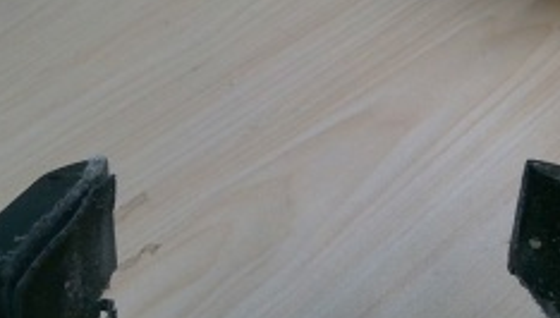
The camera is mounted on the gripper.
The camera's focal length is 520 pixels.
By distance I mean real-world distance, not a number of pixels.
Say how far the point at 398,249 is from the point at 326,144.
~2.3 inches
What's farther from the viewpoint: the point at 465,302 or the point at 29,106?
the point at 29,106
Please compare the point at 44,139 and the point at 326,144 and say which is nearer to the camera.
the point at 326,144
